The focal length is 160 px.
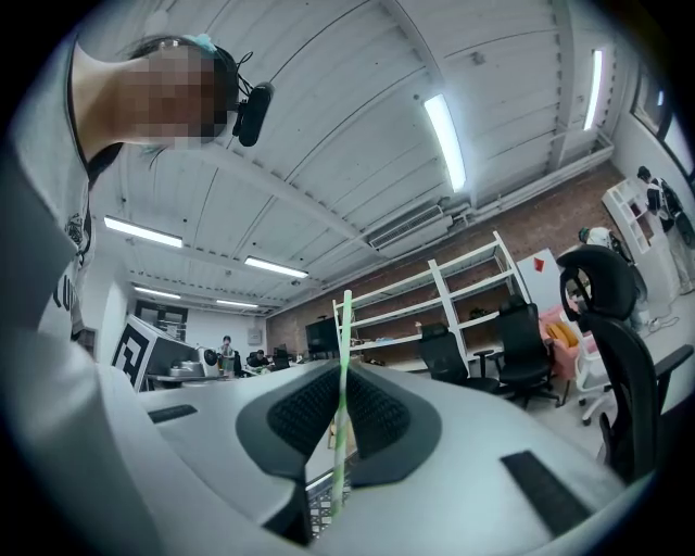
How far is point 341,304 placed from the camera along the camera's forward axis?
3.007m

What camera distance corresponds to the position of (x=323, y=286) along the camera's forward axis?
4.108 m

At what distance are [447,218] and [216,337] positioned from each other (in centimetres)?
634.5

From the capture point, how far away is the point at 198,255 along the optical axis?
2.139 metres

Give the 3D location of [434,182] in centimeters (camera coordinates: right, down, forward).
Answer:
(111.4, -123.4, 182.7)

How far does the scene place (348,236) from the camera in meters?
2.396

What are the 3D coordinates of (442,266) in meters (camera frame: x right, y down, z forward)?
(1.234, -0.140, 2.006)

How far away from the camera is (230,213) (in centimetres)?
172.8

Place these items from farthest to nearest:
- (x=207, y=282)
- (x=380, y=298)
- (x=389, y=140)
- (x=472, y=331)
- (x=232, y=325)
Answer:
(x=232, y=325) → (x=207, y=282) → (x=380, y=298) → (x=472, y=331) → (x=389, y=140)

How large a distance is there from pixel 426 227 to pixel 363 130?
1.605 metres

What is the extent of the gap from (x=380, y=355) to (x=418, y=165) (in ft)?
9.251

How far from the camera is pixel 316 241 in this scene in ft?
8.638

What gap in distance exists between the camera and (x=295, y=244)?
8.584 ft

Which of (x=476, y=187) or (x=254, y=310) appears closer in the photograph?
(x=476, y=187)

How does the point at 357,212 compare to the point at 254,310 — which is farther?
the point at 254,310

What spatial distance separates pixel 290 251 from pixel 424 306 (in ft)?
7.619

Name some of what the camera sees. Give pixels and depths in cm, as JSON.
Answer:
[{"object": "thin green-and-white straw", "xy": [342, 403], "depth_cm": 9.9}]

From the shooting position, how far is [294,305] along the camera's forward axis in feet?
15.422
